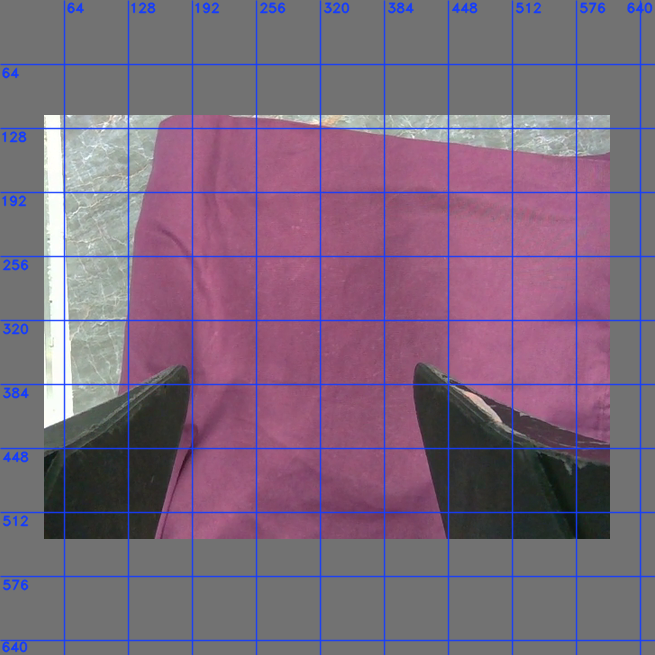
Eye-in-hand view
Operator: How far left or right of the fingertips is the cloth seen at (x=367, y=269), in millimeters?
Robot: To be in line with the cloth seen at (x=367, y=269), the fingertips should slide 46 millimetres to the right.
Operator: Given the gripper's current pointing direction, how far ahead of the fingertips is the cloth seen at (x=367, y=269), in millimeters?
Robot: The approach-axis offset between the TCP and the cloth seen at (x=367, y=269) is 118 millimetres.
